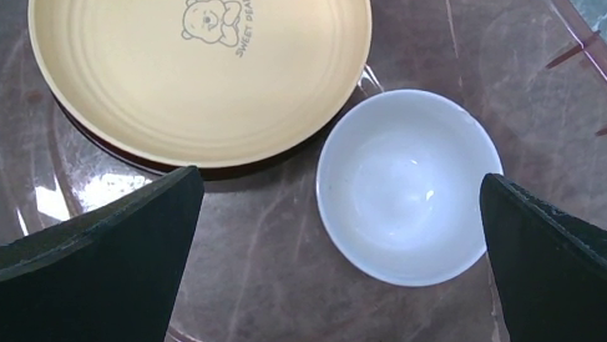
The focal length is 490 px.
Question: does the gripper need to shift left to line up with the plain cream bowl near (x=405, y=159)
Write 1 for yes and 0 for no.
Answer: 0

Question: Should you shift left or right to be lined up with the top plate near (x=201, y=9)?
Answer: Left

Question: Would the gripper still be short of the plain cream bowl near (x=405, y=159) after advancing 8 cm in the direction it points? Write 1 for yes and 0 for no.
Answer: 1

